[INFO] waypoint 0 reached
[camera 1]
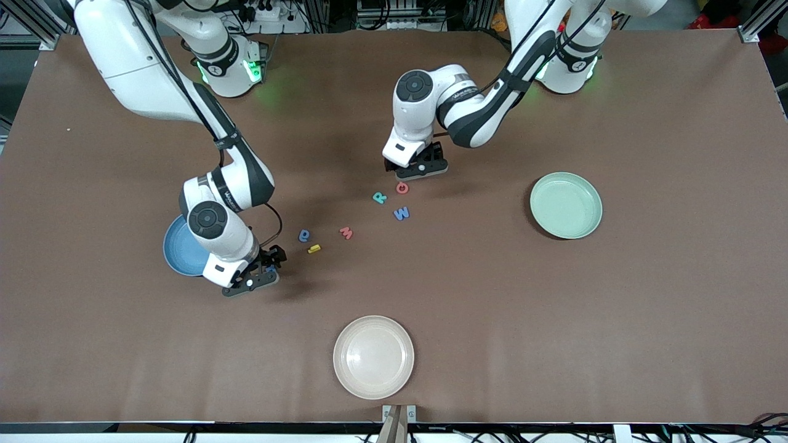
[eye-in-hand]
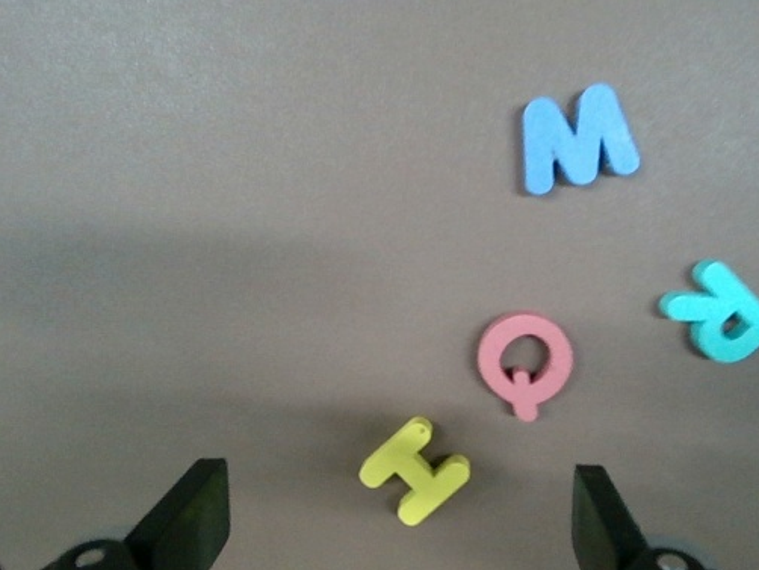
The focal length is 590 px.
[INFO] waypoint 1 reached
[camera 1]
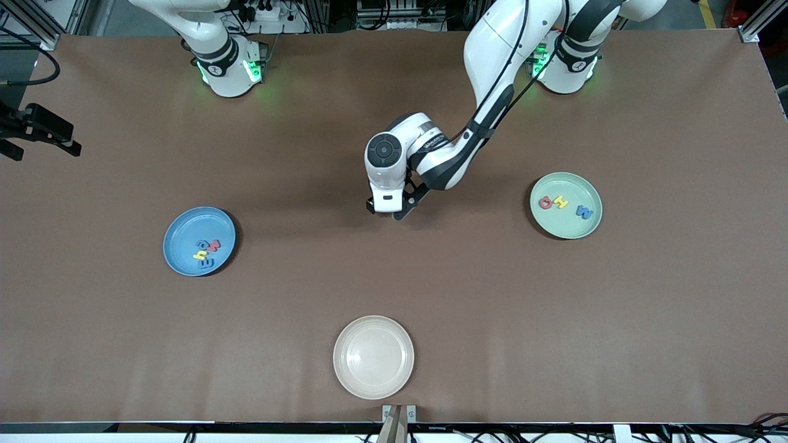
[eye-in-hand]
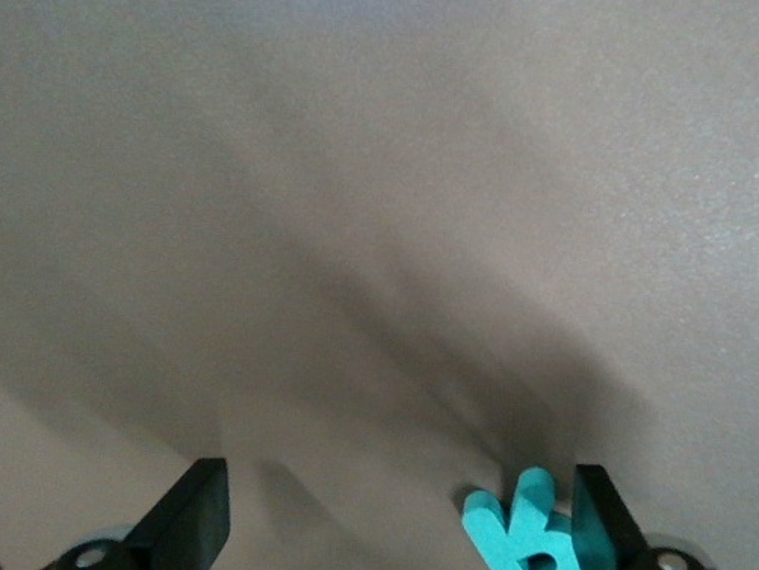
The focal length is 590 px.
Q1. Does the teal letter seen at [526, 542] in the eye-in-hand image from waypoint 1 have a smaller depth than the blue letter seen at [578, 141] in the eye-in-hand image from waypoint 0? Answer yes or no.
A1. Yes

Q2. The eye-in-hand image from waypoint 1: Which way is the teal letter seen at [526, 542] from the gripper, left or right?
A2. Right

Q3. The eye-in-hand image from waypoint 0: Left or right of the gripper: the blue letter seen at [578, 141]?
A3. Right

